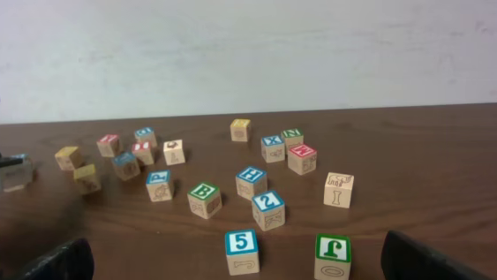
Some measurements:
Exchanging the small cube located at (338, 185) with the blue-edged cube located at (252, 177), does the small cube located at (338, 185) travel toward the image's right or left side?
Left.
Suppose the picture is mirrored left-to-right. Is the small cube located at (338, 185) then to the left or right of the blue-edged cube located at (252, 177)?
Left.
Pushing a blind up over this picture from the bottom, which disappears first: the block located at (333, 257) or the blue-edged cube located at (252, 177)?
The block.
